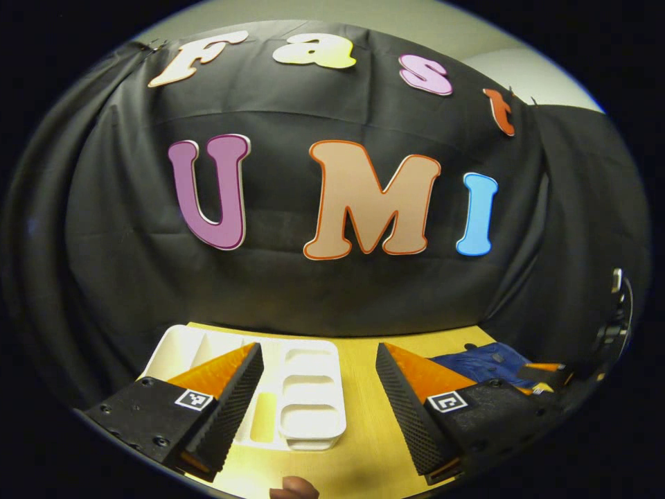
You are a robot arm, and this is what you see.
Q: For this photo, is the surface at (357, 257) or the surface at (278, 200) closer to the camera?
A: the surface at (278, 200)
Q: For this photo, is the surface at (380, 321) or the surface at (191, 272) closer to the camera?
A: the surface at (191, 272)
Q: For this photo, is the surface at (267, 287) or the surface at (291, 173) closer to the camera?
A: the surface at (291, 173)
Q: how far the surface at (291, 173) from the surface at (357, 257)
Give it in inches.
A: 11.2 in
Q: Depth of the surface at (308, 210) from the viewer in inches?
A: 19.9 in
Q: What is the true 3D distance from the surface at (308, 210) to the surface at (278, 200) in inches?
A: 2.9 in
